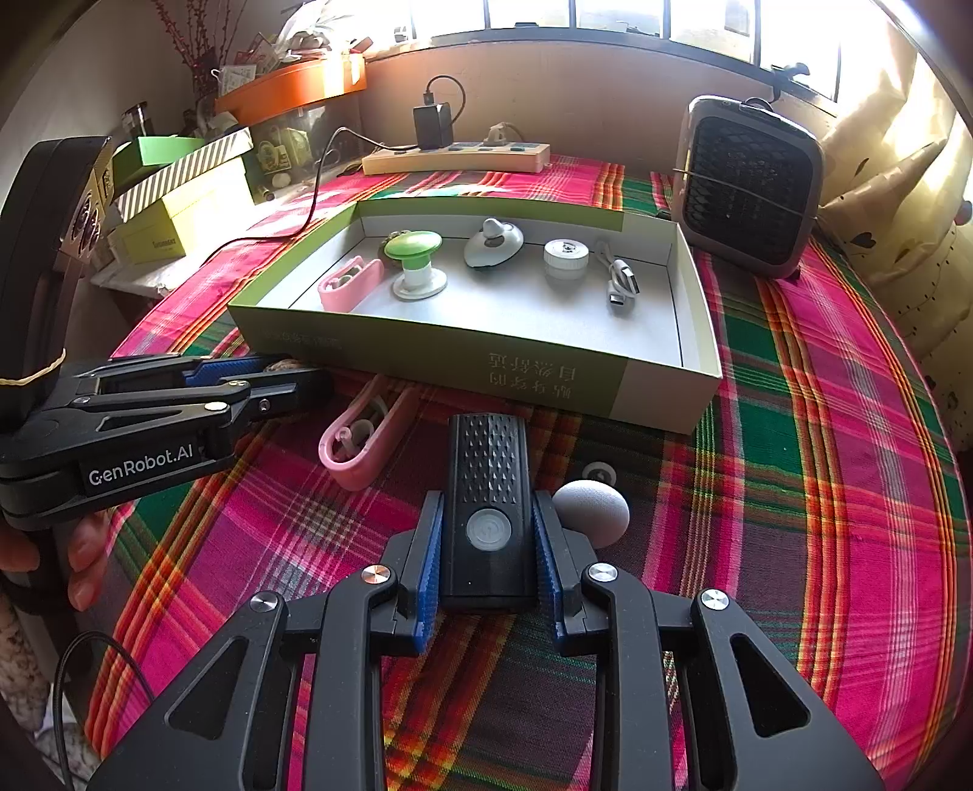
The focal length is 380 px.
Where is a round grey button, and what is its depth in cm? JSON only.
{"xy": [489, 530], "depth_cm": 10.2}
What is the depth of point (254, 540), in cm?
12.4
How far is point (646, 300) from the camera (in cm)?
19.9
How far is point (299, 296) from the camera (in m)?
0.223
